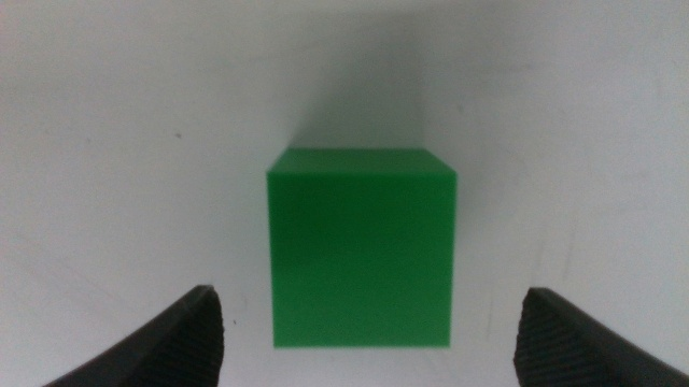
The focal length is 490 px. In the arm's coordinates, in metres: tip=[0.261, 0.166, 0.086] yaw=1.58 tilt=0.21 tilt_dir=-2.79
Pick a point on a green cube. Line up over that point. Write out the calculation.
Green cube: pixel (361, 260)
Going straight down, the gripper lands at: (373, 287)
Offset right in the image: about -0.004 m
Offset up in the image: about 0.008 m
Image right, in the arm's axes = (cos(yaw), sin(yaw)) = (cos(1.58), sin(1.58)) = (-0.009, 1.000)
Image up, in the arm's axes = (-sin(yaw), cos(yaw)) = (-1.000, -0.009)
Move = offset right * image right + offset up * image up = -0.004 * (-0.009, 1.000) + 0.008 * (-1.000, -0.009) = (-0.008, -0.004) m
Goal = tip + move = (0.261, 0.166) + (-0.008, -0.004) = (0.253, 0.162) m
Length of the move = sqrt((-0.008)^2 + (-0.004)^2) = 0.009 m
Lined up already (within 0.02 m)? 0.009 < 0.02, so yes
